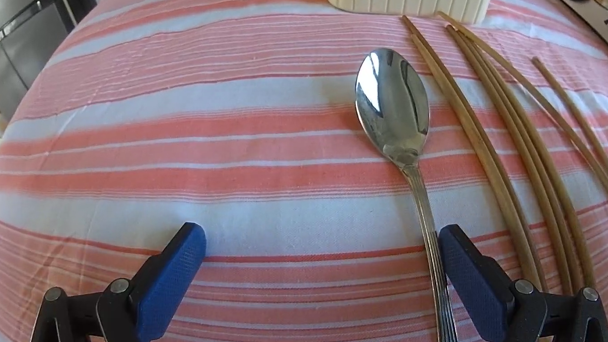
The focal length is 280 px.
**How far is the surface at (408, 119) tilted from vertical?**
about 68°

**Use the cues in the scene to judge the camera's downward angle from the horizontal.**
about 60°

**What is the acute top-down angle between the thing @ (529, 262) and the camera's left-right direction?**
about 80°

